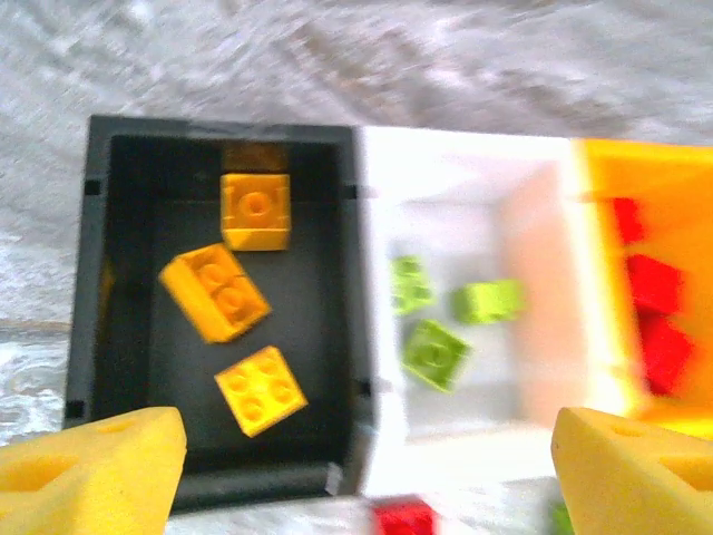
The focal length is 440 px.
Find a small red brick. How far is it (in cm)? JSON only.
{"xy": [657, 281], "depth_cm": 28.2}
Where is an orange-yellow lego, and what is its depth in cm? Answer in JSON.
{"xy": [261, 390], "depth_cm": 21.3}
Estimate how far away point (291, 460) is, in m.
0.214
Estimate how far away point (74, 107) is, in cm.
26.5
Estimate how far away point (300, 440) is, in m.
0.247
